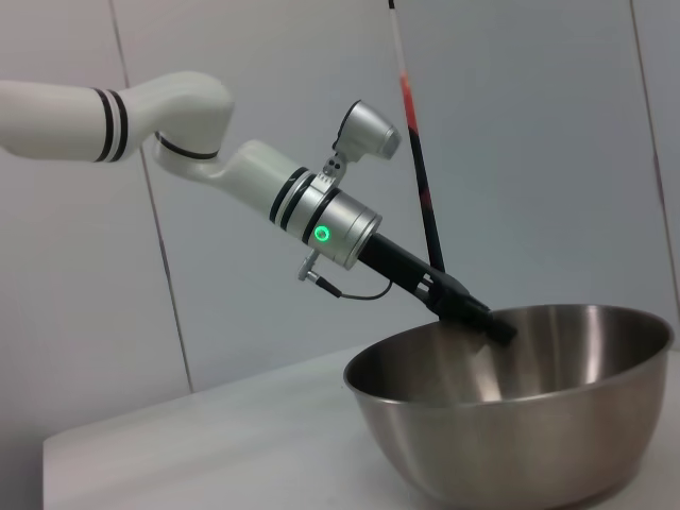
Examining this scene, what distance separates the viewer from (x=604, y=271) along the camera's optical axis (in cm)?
73.9

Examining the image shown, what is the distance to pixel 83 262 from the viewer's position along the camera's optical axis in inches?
33.21

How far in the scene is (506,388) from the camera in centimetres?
53.0

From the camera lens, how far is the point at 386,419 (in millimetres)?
410

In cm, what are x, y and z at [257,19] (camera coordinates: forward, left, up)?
(93.3, 12.9, 34.1)

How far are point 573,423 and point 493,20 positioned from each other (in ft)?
1.92

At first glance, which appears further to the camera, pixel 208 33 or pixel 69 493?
pixel 208 33

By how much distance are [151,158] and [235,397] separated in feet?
1.12

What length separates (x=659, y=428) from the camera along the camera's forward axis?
1.623ft

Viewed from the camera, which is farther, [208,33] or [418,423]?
[208,33]

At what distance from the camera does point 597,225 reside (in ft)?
2.39

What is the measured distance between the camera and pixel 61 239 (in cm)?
83.4

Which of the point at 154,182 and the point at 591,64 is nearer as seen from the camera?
the point at 591,64

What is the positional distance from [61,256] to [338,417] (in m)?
0.43

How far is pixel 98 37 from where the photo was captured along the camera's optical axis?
850mm

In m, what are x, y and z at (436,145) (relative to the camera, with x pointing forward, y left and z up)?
(0.974, -0.135, 0.169)

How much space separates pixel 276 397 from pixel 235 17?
534 mm

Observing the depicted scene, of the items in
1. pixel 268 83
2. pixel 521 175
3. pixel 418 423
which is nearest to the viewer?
pixel 418 423

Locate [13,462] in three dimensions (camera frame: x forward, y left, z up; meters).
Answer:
(0.807, 0.415, -0.257)

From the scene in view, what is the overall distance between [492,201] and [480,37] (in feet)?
0.70

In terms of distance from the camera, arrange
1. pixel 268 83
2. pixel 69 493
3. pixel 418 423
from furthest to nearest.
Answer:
1. pixel 268 83
2. pixel 69 493
3. pixel 418 423

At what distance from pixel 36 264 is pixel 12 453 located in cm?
23.7

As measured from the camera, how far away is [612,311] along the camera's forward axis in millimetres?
487
